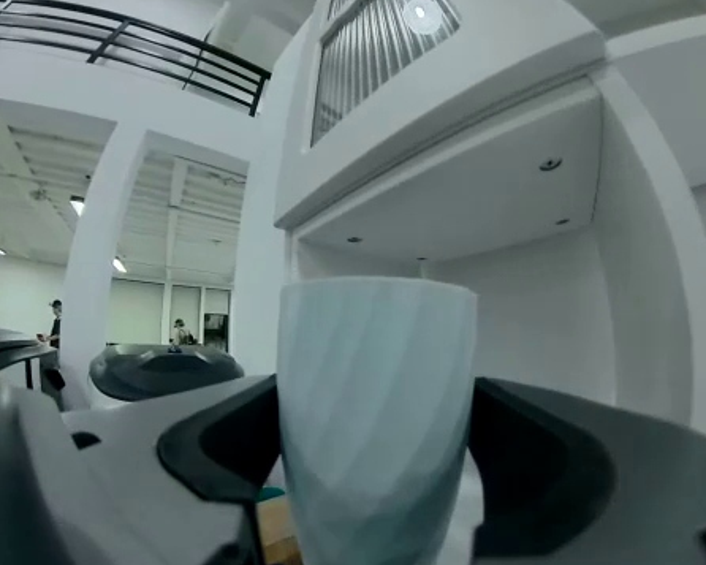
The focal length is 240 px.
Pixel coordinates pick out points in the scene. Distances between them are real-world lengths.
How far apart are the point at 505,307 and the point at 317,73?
397 mm

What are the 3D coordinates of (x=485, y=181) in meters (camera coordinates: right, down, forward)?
(0.087, -0.067, 0.137)

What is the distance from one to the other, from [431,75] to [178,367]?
82.3 centimetres

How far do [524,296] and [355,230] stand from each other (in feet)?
0.754

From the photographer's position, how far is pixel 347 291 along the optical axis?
2.42 inches

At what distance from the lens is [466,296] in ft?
0.214

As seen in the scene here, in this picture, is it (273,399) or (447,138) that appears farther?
(447,138)

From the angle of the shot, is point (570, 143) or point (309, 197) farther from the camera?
point (309, 197)

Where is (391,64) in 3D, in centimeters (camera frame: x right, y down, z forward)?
(2.8, -17.1, 14.4)

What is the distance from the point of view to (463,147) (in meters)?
0.111

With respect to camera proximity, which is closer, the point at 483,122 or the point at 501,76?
the point at 501,76

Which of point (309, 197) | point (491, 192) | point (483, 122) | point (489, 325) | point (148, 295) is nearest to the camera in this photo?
point (483, 122)

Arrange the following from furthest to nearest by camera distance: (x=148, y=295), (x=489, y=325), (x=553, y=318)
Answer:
1. (x=148, y=295)
2. (x=489, y=325)
3. (x=553, y=318)

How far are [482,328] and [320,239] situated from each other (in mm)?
246

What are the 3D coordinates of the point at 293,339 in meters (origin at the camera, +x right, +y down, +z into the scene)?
(-0.017, 0.017, 0.069)

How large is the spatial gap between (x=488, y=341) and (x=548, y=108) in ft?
0.950

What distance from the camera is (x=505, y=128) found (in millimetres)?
93

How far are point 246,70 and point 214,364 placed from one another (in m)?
2.766

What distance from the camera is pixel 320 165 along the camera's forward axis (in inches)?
7.50

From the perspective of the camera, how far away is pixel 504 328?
0.280 metres

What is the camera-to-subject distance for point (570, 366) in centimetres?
21.2

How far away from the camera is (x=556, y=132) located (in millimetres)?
84

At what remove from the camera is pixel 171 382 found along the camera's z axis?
570 millimetres
